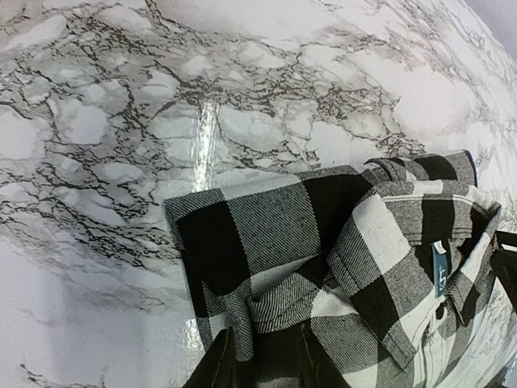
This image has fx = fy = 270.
Prompt: Quick one: fingertip distance to the blue neck label in inches?
Response: 4.8

